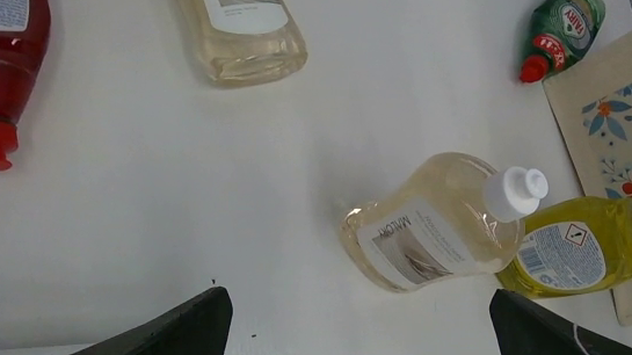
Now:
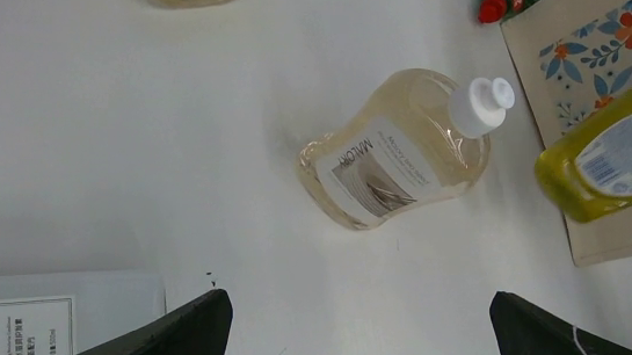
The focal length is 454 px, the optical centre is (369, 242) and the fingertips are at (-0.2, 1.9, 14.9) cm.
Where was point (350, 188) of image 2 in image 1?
[389, 257]
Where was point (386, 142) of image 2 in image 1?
[423, 220]
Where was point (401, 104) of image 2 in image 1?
[438, 187]
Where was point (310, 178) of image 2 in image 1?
[351, 242]
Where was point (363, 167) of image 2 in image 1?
[402, 240]
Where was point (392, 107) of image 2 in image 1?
[429, 189]
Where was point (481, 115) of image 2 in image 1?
[515, 203]
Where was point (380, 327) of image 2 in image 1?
out of view
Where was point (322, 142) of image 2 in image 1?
[364, 212]
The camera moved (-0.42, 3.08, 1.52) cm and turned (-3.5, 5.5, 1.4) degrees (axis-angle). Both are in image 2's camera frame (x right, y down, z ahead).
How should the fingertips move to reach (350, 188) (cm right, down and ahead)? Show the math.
In image 1: (389, 257)
Lens distortion: small
Without the rotation = (389, 257) rotated by (3.5, -5.5, -1.4) degrees = (345, 229)
Parallax in y = 229 − 188 = 41 px
Pixels from centre = 229 − 242 = -13 px
Depth = (focal length × move down − pixels from centre × move ahead) ÷ parallax = (454 × 3.08 − (-13) × 1.52) ÷ 41 = (1398.32 − (-19.76)) ÷ 41 = 1418.08 ÷ 41 = 34.6 cm
Right of the camera = (x − centre x) × depth ÷ focal length = (350 − 369) × 34.6 ÷ 454 = -1.4 cm
Down from the camera = (y − centre y) × depth ÷ focal length = (188 − 242) × 34.6 ÷ 454 = -4.1 cm
Offset = (right, down, depth) − fingertips = (-1.4, -4.1, 34.6) − (-0.2, 1.9, 14.9) = (-1.2, -6.0, 19.7) cm
Would closing now pinch that exact spot? no
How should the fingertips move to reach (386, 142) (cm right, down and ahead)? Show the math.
In image 1: (423, 220)
Lens distortion: small
Without the rotation = (423, 220) rotated by (3.5, -5.5, -1.4) degrees = (378, 192)
Parallax in y = 192 − 142 = 50 px
Pixels from centre = 192 − 242 = -50 px
Depth = (focal length × move down − pixels from centre × move ahead) ÷ parallax = (454 × 3.08 − (-50) × 1.52) ÷ 50 = (1398.32 − (-76)) ÷ 50 = 1474.32 ÷ 50 = 29.5 cm
Right of the camera = (x − centre x) × depth ÷ focal length = (386 − 369) × 29.5 ÷ 454 = 1.1 cm
Down from the camera = (y − centre y) × depth ÷ focal length = (142 − 242) × 29.5 ÷ 454 = -6.5 cm
Offset = (right, down, depth) − fingertips = (1.1, -6.5, 29.5) − (-0.2, 1.9, 14.9) = (1.3, -8.4, 14.6) cm
Would closing now pinch that exact spot? no
